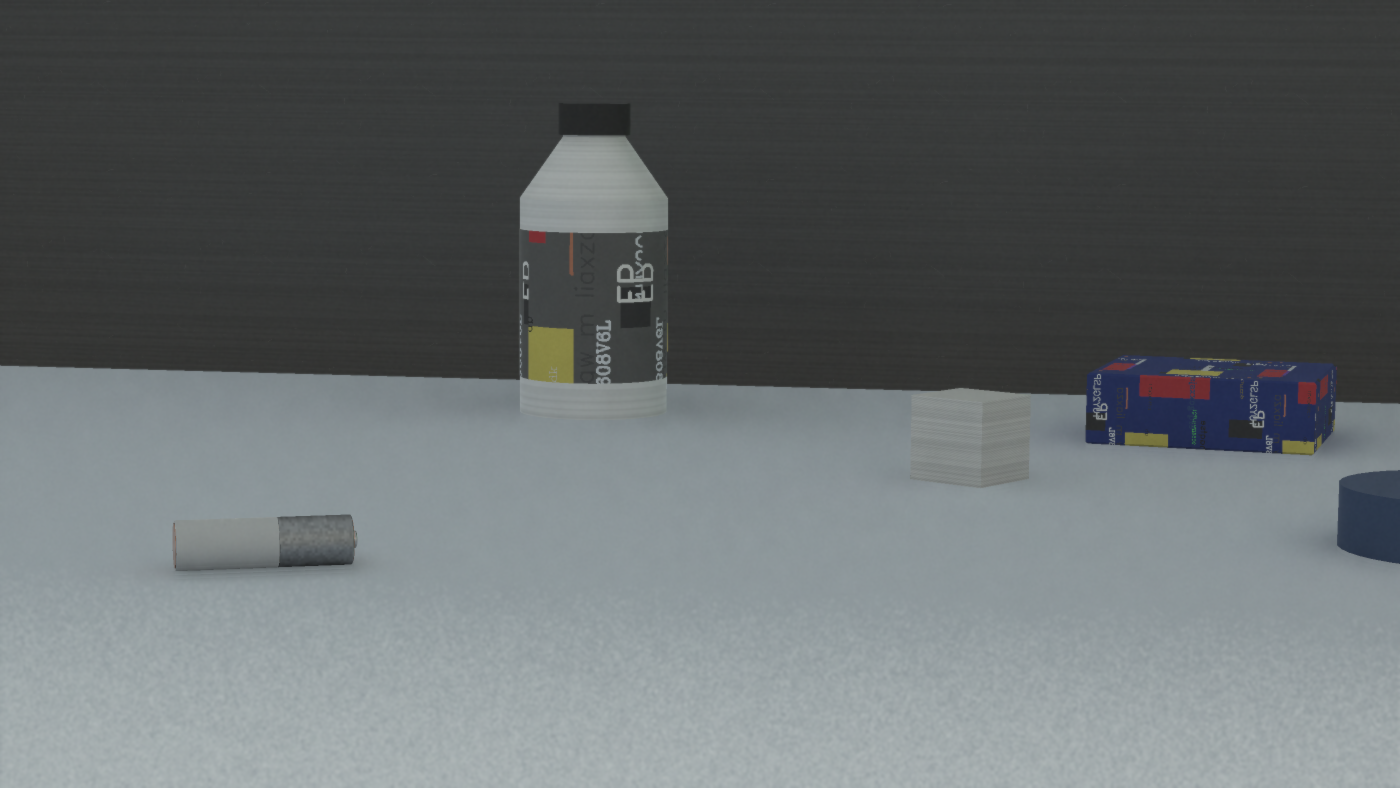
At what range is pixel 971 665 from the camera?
24.86 inches

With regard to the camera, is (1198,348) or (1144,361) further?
(1198,348)

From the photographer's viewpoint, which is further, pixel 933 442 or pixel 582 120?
pixel 582 120

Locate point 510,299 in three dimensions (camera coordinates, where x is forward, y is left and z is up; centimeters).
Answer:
(137.1, 9.8, 4.9)

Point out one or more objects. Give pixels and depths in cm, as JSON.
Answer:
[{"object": "bottle", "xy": [593, 275], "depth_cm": 107.8}, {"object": "box", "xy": [1211, 404], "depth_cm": 100.8}]

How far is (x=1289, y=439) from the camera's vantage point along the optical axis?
1000 mm

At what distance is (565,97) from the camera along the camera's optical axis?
1.354 meters

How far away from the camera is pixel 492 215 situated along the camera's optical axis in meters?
1.368

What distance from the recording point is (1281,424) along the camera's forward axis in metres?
1.000

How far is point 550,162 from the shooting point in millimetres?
1093

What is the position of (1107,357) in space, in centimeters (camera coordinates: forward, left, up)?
(132.4, -20.4, 1.8)

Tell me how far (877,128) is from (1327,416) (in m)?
0.361

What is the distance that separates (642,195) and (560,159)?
3.7cm

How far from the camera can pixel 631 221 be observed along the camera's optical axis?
108.0cm

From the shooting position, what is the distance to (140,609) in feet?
2.263

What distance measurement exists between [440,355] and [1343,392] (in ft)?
1.509

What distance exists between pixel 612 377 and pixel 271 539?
1.162 ft
